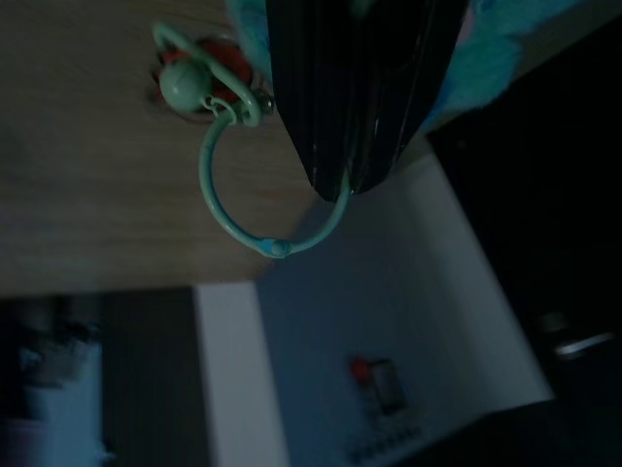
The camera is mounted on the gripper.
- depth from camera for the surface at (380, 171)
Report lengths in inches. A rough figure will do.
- 4 inches
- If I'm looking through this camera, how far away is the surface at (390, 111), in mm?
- 75 millimetres
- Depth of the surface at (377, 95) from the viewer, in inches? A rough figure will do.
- 3 inches
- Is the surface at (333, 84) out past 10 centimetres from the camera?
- No
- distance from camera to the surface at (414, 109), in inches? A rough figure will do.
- 3 inches
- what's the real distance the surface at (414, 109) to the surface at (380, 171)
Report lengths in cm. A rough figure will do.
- 2 centimetres
